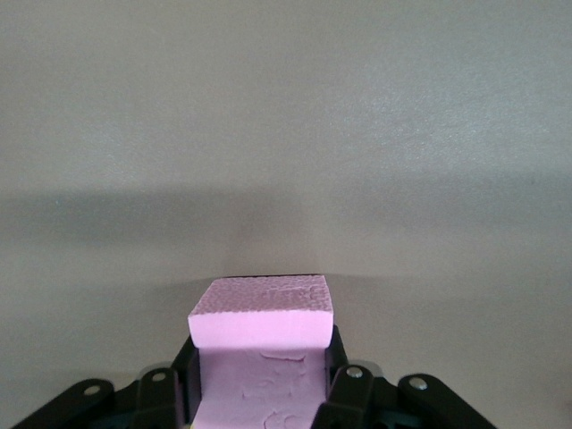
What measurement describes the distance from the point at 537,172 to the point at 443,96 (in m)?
0.067

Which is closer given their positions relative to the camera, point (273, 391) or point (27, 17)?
point (273, 391)

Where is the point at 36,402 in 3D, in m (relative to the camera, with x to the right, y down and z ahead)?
(-0.152, 0.113, 0.207)

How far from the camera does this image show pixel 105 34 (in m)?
0.180

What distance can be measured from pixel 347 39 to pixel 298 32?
0.026 m

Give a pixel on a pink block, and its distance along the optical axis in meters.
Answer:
(261, 313), 0.133 meters

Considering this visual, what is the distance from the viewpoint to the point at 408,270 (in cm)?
19.4

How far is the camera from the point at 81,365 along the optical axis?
20.4 cm

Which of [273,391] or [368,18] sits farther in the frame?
[368,18]

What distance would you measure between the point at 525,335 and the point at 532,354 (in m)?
0.012

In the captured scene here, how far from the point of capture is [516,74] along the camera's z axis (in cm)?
18.0

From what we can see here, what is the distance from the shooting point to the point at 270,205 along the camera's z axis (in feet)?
0.625

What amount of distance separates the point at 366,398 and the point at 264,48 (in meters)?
0.166

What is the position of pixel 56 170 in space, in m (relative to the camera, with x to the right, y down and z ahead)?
(-0.128, -0.025, 0.189)

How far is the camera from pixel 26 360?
20.3 cm

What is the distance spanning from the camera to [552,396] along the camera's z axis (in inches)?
7.98

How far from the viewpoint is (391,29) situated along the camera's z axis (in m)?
0.178
